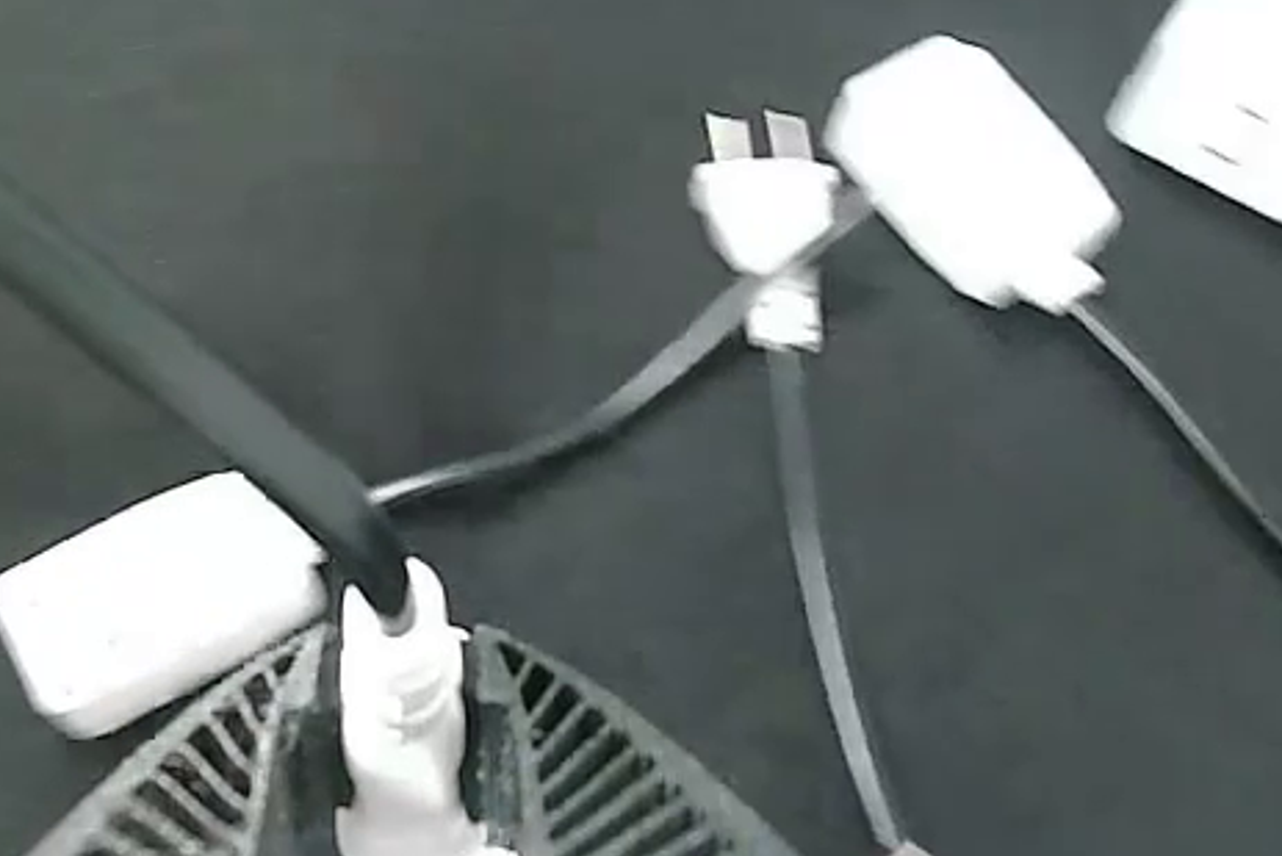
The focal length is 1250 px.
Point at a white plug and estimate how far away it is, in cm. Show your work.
Location: (405, 782)
Opposite edges: (341, 717), (466, 717)
Apparent size = 466 - 341 = 125 px
True size ~ 1.3 cm
Depth = focal length * true size / apparent size = 1250 * 1.3 / 125 = 13.0 cm
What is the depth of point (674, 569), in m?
0.24
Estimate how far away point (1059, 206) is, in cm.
25.0
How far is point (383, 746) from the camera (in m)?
0.12
